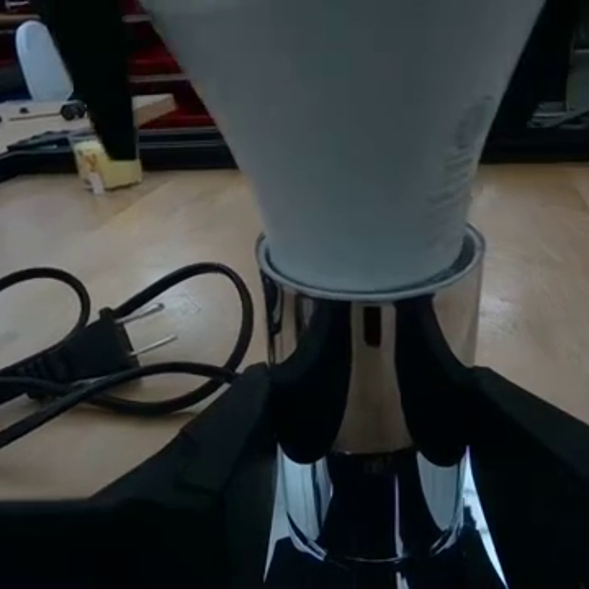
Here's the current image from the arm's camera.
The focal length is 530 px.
<question>From the wrist camera's point of view, how high or low is the lightbulb seen at (349, 87) relative to the gripper's aim? No need to be exact.</question>
<answer>Up by 2 in</answer>
